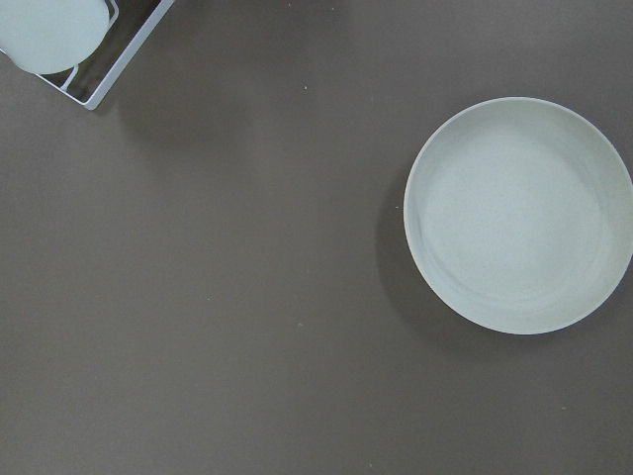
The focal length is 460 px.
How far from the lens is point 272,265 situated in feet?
1.329

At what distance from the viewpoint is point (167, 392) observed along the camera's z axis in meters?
0.388

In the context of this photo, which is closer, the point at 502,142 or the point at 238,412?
the point at 238,412

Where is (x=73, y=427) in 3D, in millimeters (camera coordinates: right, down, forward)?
(-201, 154, 379)

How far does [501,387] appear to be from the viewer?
413 millimetres

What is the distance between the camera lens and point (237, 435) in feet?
1.279

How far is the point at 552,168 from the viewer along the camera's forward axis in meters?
0.421

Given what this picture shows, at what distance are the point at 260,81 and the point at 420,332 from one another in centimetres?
26.9

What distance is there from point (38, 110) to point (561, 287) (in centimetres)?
48.6

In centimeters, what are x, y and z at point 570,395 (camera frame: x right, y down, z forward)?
(23.1, 14.1, 41.8)

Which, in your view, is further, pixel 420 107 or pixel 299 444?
pixel 420 107

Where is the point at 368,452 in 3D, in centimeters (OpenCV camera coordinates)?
(4.4, 18.4, 39.8)

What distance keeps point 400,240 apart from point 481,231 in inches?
2.98

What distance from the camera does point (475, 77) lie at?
43.8 centimetres

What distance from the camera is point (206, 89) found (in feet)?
1.361

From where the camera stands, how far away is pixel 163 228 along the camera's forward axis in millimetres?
400

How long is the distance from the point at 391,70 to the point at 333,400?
304 millimetres

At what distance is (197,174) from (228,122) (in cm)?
5.5

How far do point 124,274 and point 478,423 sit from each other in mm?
336

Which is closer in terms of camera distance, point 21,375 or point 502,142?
point 21,375

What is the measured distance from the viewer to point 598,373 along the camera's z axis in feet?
1.387
